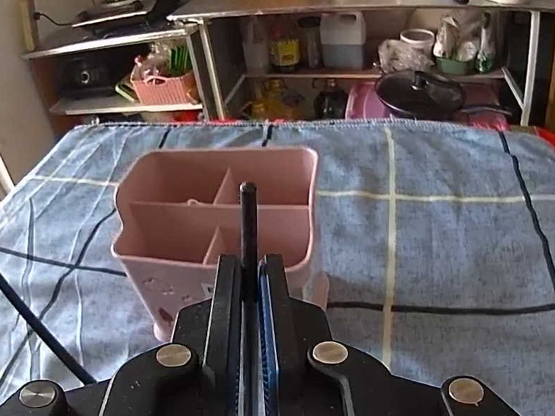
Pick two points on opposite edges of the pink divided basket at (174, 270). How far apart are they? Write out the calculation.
Physical size ≈ 15.3 cm
Edges: (112, 249), (314, 232)
Apparent size = √((314 - 112)² + (249 - 232)²) = 203 px
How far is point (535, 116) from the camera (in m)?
1.232
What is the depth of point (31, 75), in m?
1.548
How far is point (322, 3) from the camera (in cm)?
118.2
